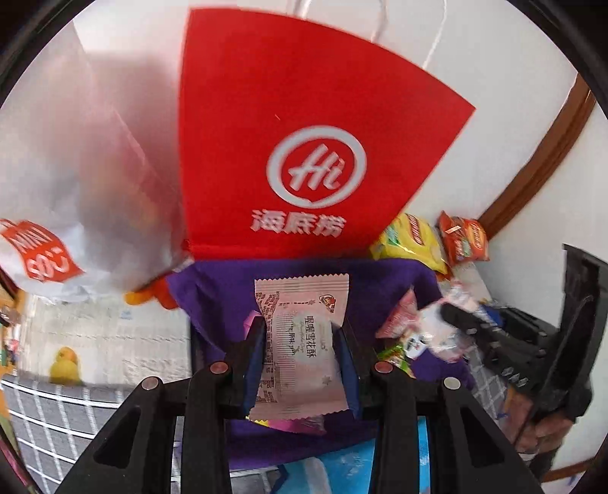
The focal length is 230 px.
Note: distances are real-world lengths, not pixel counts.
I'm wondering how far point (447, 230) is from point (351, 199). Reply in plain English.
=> approx 35.8cm
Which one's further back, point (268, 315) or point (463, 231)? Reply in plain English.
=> Looks like point (463, 231).
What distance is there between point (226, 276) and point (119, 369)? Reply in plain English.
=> Just about 16.3cm.
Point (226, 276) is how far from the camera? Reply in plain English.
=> It's about 24.7cm away.
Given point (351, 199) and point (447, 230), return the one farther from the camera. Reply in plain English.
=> The more distant is point (447, 230).
